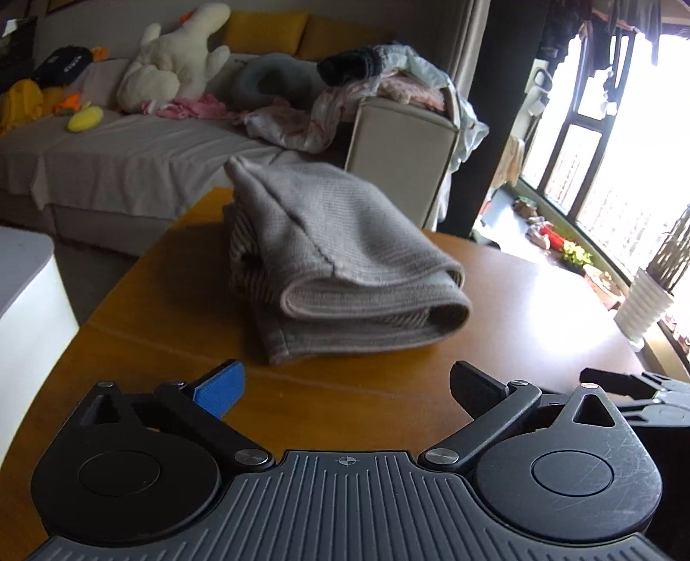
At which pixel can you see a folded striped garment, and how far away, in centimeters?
(341, 263), 17.3 centimeters

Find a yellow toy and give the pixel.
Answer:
[85,120]

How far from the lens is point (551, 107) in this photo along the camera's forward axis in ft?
9.075

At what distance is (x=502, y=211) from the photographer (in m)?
2.583

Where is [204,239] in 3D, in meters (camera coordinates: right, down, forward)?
(-0.135, -0.043, 0.288)

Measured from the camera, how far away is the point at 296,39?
1.121 m

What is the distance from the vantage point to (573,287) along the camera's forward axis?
406mm

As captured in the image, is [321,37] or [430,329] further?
[321,37]

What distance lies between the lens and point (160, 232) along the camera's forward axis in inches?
33.04

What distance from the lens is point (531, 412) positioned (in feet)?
0.258

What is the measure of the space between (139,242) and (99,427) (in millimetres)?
1019

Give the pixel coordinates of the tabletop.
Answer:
[142,311]

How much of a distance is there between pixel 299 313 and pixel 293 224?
0.173 ft

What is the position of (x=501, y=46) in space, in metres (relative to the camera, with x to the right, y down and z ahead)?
(0.595, -0.907, 0.869)

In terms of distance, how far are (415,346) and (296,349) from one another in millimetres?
90

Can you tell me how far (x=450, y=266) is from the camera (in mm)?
231

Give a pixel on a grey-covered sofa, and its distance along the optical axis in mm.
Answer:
[130,151], 714 mm

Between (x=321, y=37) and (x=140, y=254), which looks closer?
(x=140, y=254)

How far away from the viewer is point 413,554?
0.035m

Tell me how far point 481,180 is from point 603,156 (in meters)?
1.933

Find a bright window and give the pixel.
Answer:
[625,130]

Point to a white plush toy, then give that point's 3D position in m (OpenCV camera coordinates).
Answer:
(173, 61), at (-0.705, -0.913, 0.940)

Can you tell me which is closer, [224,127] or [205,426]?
[205,426]
